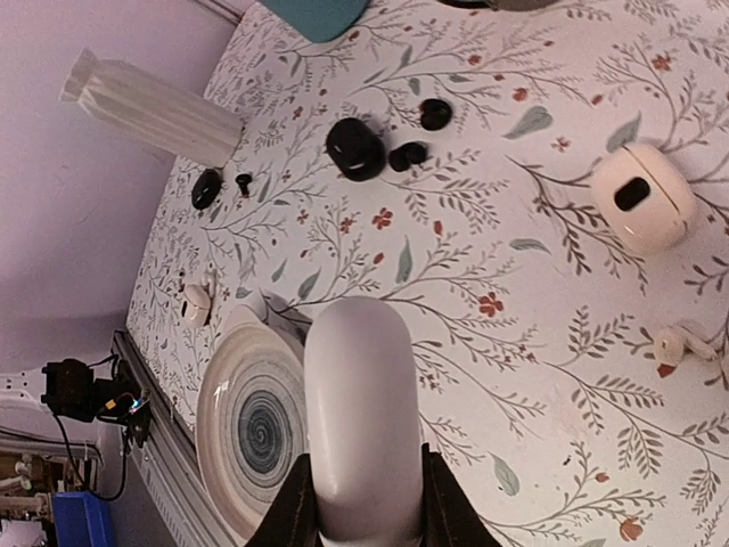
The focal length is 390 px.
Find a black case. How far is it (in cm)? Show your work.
Pixel: (355, 148)
Opposite edges: (338, 167), (373, 132)
Size in pixels = sqrt((373 - 338)^2 + (167 - 132)^2) = 49 px
Real size ≈ 3.7 cm
Distance from the camera = focal length * real size / size in pixels = 390 * 3.7 / 49 = 29.4 cm
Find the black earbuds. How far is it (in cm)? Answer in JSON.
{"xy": [434, 112], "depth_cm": 25.3}
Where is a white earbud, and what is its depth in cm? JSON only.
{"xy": [681, 342], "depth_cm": 12.9}
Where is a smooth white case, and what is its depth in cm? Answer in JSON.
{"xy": [355, 410], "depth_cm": 7.0}
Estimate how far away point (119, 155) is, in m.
0.634
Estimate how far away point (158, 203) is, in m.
0.715
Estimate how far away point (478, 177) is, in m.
0.231
